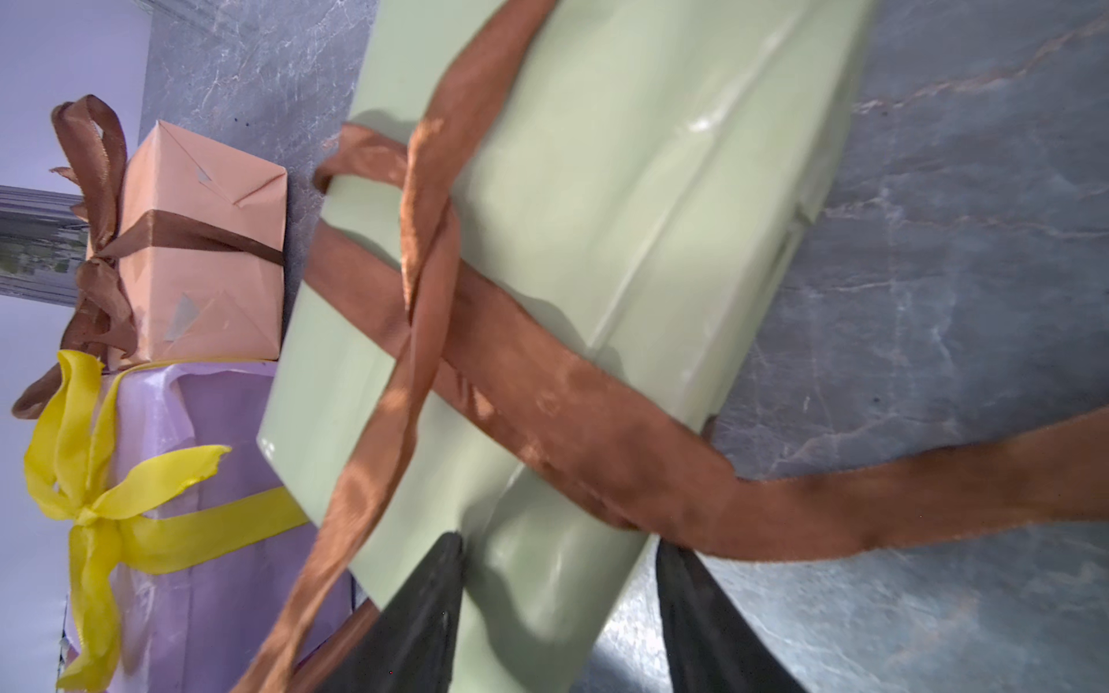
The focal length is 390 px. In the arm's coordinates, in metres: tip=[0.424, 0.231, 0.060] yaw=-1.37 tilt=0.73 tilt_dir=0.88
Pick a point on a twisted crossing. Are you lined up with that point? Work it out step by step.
Twisted crossing: pixel (428, 240)
Where the gripper would land if lowered vertically: (559, 558)
Gap right in the picture ≈ -0.018 m
Gap up in the picture ≈ 0.069 m
Picture right, in the arm's axes = (cos(yaw), sin(yaw)) = (cos(-1.37), sin(-1.37)) = (0.199, -0.980)
Picture up, in the arm's axes = (-sin(yaw), cos(yaw)) = (0.980, 0.199)
Move = gap right × picture right + gap up × picture up = -0.018 × (0.199, -0.980) + 0.069 × (0.980, 0.199) = (0.064, 0.031) m
Goal = tip + move = (0.424, 0.231) + (0.064, 0.031) = (0.488, 0.262) m
Distance to move = √(0.064² + 0.031²) = 0.071 m
Lined up (within 0.02 m)? 0.071 ≥ 0.02, so no
